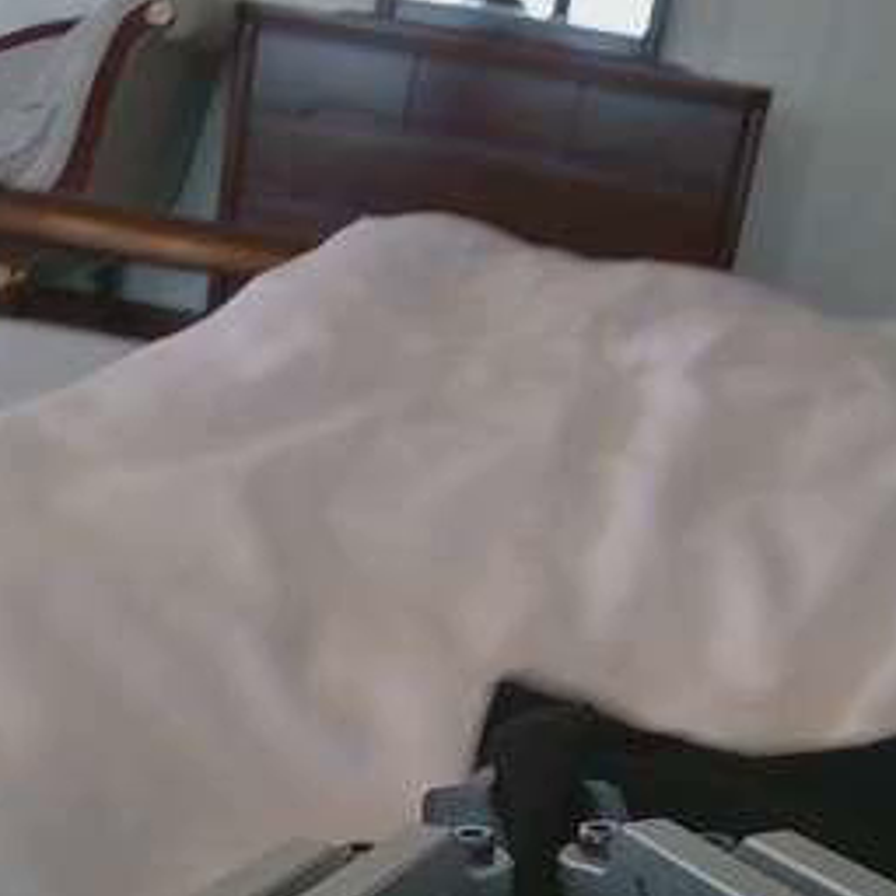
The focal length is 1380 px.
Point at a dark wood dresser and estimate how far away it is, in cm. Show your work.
Pixel: (589, 155)
Endpoints: (229, 118), (751, 169)
Size in pixels = √((751 − 229)² + (169 − 118)²) = 524 px
True size ≈ 115.0 cm
Distance = focal length × true size / size in pixels = 1380 × 115.0 / 524 = 302.9 cm
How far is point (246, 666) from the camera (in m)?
0.392
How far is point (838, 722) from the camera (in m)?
0.450
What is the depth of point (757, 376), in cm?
95.3
